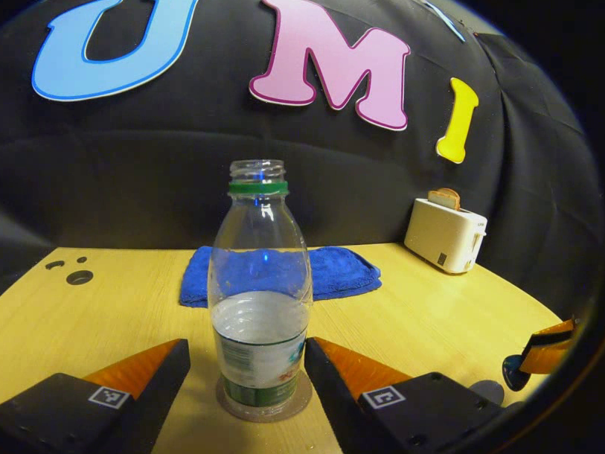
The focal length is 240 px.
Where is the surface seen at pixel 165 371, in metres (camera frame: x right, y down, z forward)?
(-0.066, 0.087, 0.088)

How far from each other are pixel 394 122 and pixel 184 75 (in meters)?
0.433

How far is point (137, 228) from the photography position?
39.0 centimetres

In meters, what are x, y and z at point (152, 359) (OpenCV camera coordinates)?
(-0.077, 0.084, 0.092)

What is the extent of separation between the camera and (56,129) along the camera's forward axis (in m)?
0.218

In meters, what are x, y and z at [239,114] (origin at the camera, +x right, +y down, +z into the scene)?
(-0.097, -0.223, 0.359)

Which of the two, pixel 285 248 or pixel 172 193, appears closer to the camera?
pixel 285 248

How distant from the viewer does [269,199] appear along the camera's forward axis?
116 mm

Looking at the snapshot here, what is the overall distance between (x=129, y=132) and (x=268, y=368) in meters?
0.431

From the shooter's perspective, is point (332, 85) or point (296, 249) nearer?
point (296, 249)

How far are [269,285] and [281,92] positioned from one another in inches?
14.95

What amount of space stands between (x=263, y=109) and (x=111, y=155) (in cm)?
28.8

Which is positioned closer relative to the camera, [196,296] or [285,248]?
[285,248]

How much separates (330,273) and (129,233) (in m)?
0.412

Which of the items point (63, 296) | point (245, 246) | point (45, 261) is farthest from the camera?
point (45, 261)

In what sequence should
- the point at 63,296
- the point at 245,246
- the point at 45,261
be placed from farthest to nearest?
the point at 45,261 > the point at 63,296 > the point at 245,246

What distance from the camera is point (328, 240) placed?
0.581m

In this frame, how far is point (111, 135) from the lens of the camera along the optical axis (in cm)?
28.3

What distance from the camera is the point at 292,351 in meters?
0.126

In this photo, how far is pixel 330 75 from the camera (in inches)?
14.56

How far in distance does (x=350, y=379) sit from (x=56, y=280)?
0.484 metres

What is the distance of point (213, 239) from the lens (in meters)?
0.468

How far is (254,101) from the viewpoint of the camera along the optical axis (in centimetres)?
35.5
